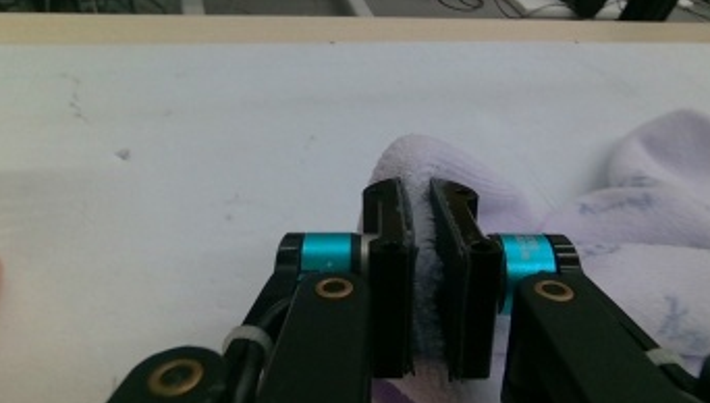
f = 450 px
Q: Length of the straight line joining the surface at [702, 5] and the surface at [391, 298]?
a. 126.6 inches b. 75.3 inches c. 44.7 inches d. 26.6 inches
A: a
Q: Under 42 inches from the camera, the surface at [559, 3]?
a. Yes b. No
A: b
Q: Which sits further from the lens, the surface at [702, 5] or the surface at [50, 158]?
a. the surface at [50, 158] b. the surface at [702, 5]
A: b
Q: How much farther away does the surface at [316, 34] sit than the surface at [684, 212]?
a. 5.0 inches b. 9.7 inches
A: a
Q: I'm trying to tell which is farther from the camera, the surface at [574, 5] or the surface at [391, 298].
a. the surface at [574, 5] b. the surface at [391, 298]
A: a
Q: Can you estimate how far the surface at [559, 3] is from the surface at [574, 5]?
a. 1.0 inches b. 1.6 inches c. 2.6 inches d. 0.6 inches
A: c
